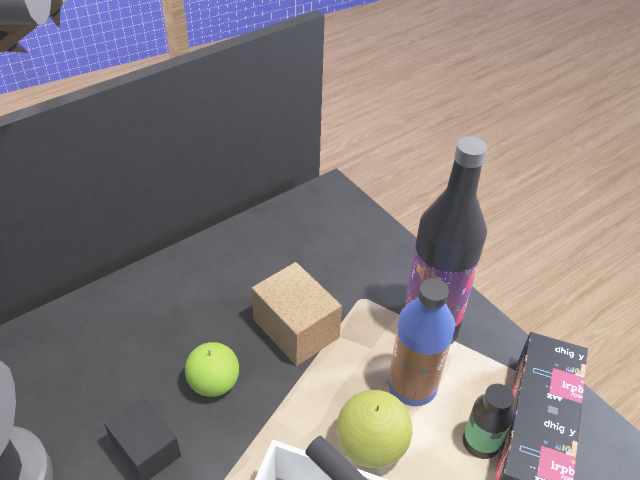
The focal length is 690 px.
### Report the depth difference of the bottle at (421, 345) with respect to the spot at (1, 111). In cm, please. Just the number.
-182.5

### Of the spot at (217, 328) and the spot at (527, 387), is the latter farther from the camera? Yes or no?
No

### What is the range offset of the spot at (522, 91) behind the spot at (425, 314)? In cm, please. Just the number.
201.8

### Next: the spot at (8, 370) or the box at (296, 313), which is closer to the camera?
spot at (8, 370)

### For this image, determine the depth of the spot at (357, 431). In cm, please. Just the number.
72.6

